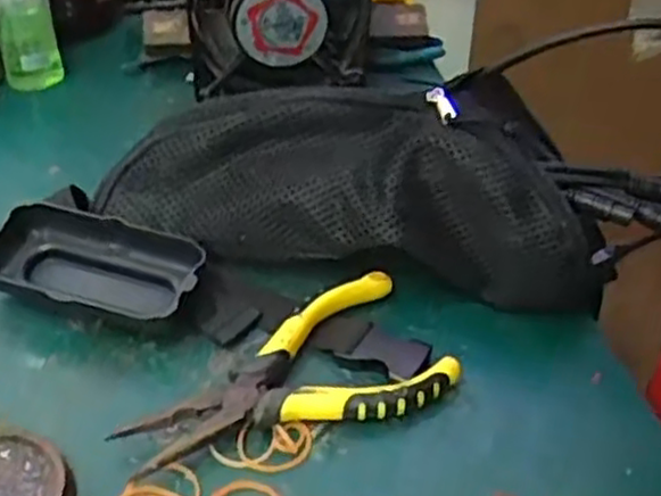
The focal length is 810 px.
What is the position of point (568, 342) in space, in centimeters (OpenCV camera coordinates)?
(12.0, 4.8, 40.4)

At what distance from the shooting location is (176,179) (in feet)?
1.375

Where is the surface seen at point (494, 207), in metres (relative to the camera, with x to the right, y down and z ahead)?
(0.079, -0.020, 0.389)

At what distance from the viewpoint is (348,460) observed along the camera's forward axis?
0.349 metres

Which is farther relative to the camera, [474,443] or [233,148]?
[233,148]

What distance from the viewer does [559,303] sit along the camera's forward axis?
1.346ft

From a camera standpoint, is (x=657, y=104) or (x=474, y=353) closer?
(x=474, y=353)

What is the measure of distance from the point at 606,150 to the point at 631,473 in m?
0.708

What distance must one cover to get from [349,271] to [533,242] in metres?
0.095

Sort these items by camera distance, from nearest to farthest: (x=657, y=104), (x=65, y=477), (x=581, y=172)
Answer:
1. (x=65, y=477)
2. (x=581, y=172)
3. (x=657, y=104)

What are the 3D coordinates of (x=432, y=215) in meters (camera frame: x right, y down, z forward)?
(0.050, -0.016, 0.394)

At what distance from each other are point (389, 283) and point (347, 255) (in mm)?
26

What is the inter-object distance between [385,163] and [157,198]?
0.393ft

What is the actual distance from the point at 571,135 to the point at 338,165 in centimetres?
61.9

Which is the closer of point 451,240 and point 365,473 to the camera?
point 365,473

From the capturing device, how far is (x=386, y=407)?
0.359 metres

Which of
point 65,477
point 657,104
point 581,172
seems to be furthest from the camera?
point 657,104

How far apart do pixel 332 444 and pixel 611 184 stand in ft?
0.598

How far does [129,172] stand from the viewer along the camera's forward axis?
1.391 ft

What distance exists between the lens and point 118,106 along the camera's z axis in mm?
559

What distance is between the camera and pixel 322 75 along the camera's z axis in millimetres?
546

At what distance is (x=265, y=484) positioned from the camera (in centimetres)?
33.7

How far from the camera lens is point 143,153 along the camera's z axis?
0.424 meters
